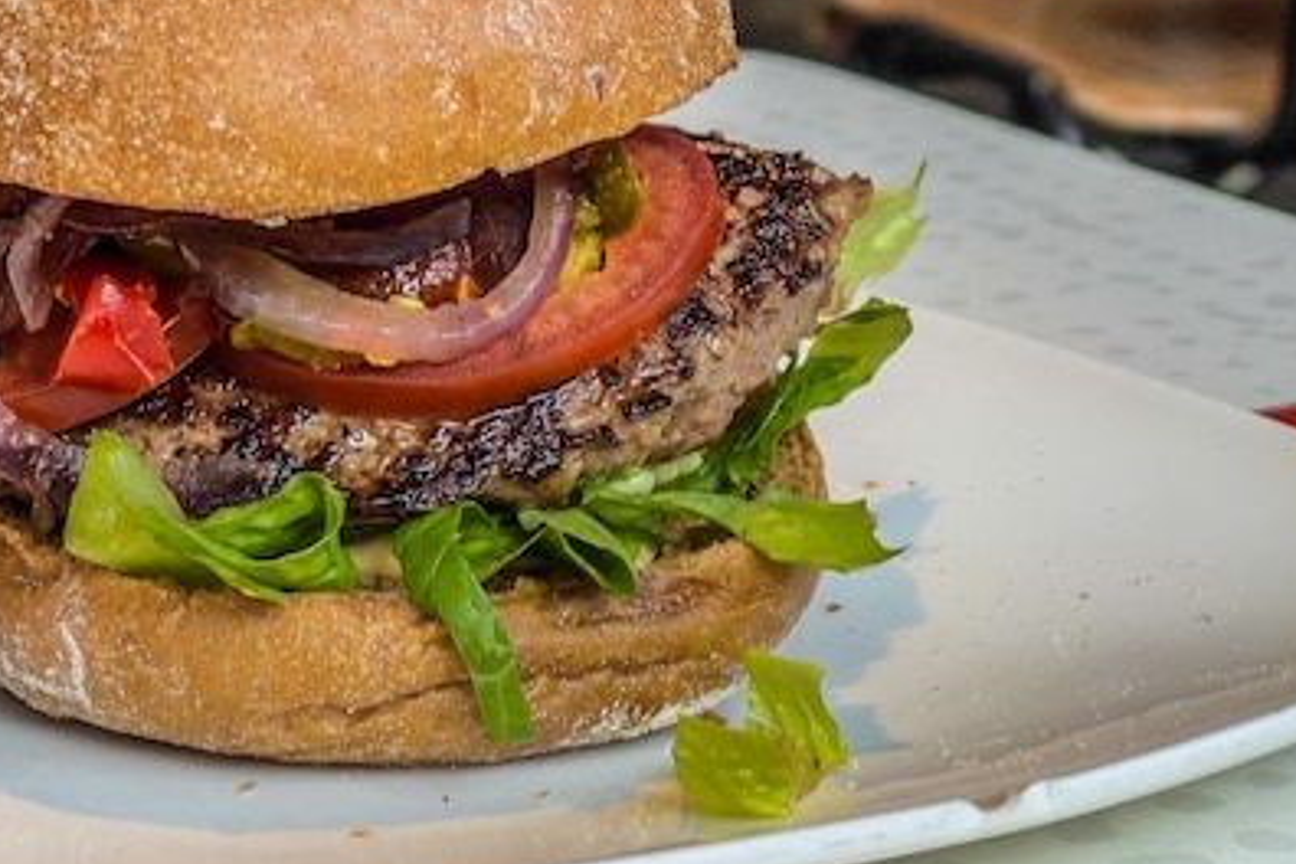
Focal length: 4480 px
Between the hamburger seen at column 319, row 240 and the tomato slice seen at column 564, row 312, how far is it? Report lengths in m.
0.030 meters
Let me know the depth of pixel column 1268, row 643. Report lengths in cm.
52.2 centimeters
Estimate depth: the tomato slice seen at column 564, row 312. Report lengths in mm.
523 millimeters
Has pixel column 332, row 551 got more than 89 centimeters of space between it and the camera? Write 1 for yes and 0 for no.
0
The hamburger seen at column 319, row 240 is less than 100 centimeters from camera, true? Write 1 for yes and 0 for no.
1
